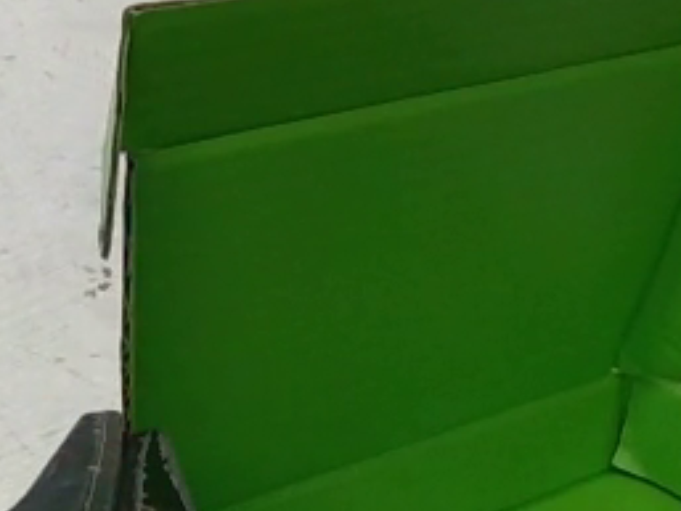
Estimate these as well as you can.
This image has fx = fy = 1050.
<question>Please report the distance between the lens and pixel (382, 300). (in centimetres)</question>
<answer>17.7</answer>
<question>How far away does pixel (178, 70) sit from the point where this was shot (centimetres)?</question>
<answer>13.0</answer>
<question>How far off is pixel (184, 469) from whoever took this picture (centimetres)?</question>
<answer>17.4</answer>
